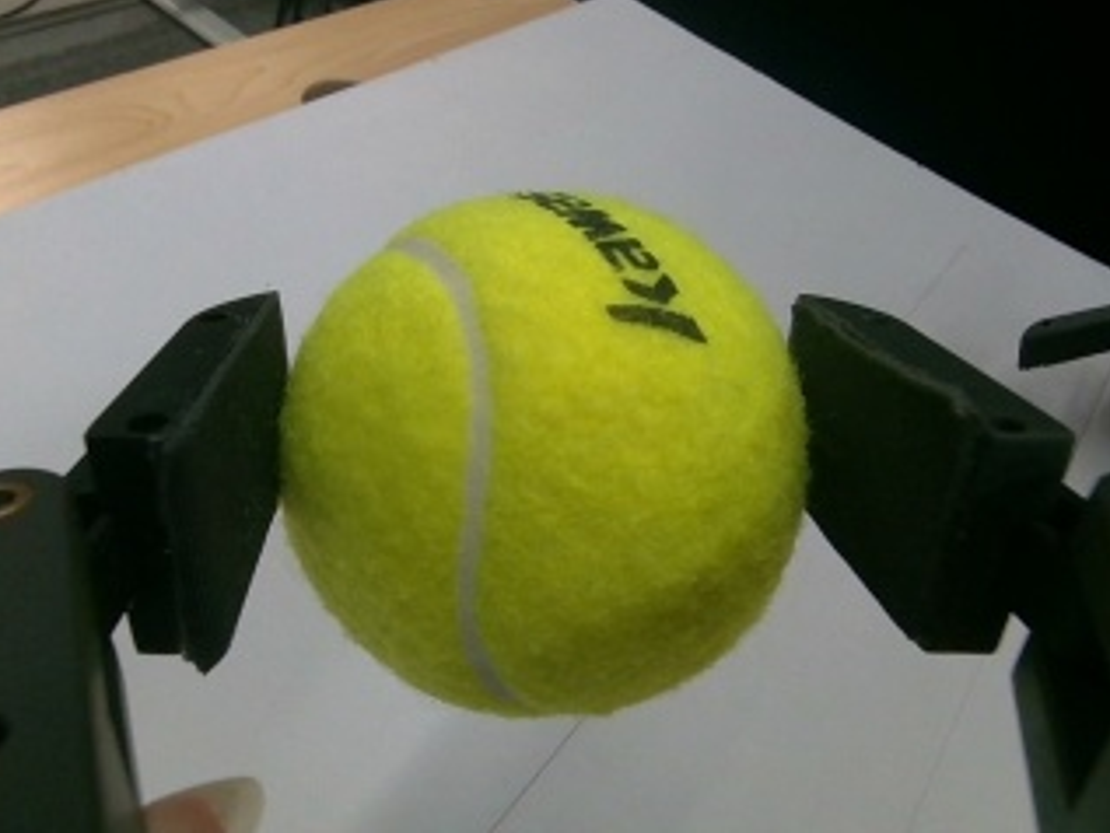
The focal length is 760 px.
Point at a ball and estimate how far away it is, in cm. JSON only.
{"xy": [544, 453], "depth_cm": 6.5}
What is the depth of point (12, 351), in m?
0.28
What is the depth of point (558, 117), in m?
0.44
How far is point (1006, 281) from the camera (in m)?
0.42
